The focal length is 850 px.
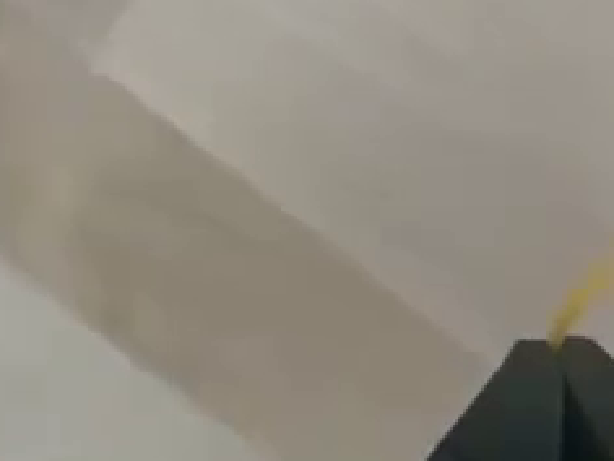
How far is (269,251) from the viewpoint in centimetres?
18.5

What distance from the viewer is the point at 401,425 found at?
18.4cm

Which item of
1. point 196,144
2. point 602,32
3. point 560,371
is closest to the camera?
point 560,371

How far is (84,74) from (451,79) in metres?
0.077

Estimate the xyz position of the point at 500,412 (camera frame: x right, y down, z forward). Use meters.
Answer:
(0.019, 0.018, 0.081)

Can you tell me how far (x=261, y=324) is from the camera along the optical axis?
18.8 centimetres

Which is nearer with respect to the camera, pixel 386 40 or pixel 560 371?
pixel 560 371

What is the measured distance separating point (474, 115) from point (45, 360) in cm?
11.0

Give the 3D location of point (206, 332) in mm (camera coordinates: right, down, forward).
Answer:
(-21, 22, 191)

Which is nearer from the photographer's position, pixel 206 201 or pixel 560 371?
pixel 560 371

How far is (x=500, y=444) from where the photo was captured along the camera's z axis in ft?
0.242

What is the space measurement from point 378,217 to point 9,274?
83 millimetres

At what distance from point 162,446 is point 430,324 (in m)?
0.068

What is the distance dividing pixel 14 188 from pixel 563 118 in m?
0.118

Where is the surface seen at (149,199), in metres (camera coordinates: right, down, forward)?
(-0.032, -0.007, 0.189)

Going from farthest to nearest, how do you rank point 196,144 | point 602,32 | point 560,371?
point 196,144, point 602,32, point 560,371

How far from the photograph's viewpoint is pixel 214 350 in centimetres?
19.1

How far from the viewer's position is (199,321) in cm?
19.1

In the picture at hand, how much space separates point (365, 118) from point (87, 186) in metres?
0.062

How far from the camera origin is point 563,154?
6.59 inches

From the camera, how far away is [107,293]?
0.195 m

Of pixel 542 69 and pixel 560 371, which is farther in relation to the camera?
pixel 542 69

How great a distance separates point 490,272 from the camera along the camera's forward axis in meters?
0.174
